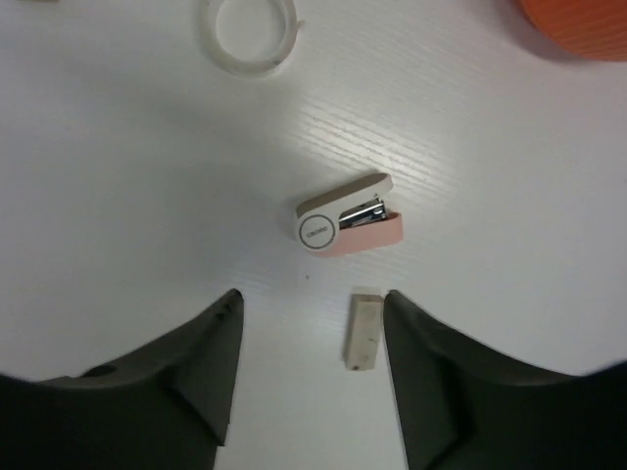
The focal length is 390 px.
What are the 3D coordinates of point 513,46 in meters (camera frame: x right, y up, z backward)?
(0.119, 0.116, -0.231)

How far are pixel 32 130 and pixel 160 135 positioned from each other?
69mm

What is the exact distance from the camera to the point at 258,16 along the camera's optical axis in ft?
0.69

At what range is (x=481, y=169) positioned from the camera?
0.822 ft

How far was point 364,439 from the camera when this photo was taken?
0.30 metres

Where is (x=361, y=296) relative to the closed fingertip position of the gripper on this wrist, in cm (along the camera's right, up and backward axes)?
(3.1, -1.7, -11.6)

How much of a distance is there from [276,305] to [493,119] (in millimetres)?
185

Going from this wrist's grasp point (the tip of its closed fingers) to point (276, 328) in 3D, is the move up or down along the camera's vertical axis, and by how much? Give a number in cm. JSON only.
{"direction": "down", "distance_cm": 3.9}

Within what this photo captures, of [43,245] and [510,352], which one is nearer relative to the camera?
[43,245]

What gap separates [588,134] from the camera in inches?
9.93

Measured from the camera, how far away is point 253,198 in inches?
9.42

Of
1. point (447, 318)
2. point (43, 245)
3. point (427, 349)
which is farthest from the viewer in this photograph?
point (447, 318)

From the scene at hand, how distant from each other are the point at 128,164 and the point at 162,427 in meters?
0.19

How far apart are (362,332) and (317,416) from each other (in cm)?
8.2

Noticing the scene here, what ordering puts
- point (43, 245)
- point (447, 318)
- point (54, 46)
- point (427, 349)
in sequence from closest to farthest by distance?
point (427, 349) → point (54, 46) → point (43, 245) → point (447, 318)

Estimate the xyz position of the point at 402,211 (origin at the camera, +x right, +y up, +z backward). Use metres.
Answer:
(0.055, 0.017, -0.253)

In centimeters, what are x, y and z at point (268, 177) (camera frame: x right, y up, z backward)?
(-3.0, 3.7, -23.7)

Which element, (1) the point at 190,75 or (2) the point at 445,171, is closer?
(1) the point at 190,75

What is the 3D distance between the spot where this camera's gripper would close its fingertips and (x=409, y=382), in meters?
0.05

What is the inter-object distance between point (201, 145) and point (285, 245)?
3.14 inches

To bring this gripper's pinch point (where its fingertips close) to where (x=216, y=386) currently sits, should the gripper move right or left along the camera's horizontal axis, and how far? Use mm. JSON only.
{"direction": "left", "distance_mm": 26}

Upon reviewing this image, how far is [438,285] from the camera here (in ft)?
0.89

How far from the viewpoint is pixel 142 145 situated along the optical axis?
0.22 meters

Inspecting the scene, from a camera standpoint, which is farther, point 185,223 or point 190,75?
point 185,223

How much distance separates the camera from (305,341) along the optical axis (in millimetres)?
271

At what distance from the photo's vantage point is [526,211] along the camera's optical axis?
0.26 meters

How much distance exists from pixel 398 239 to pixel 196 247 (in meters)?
0.13
